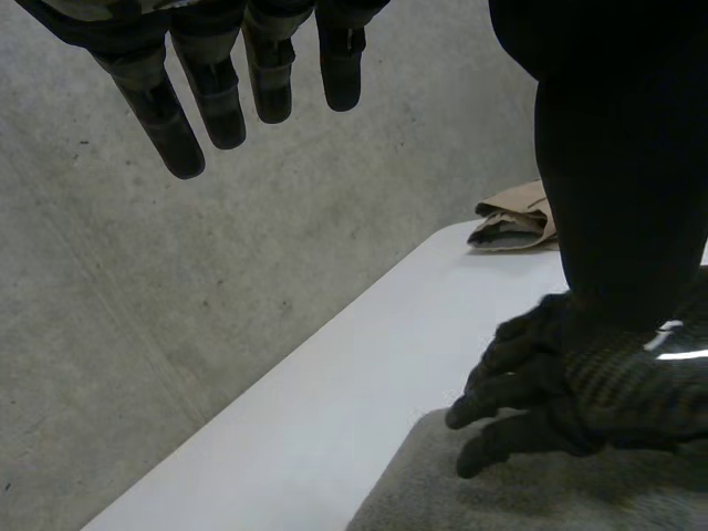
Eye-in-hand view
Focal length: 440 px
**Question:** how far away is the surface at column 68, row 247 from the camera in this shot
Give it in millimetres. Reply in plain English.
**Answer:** The estimated depth of the surface at column 68, row 247 from the camera is 558 millimetres.

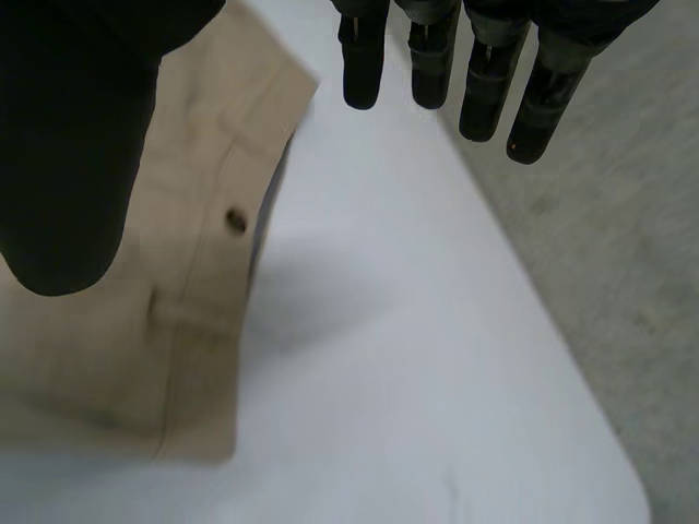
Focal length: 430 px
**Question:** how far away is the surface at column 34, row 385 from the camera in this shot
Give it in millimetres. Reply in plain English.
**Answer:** The estimated depth of the surface at column 34, row 385 from the camera is 195 millimetres.

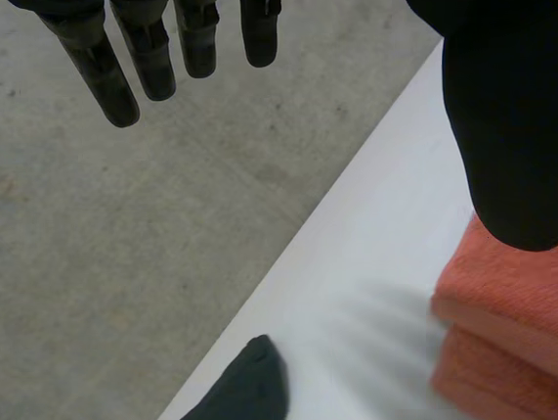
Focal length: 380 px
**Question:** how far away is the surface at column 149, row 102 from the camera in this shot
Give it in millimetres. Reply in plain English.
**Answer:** The estimated depth of the surface at column 149, row 102 from the camera is 621 millimetres.

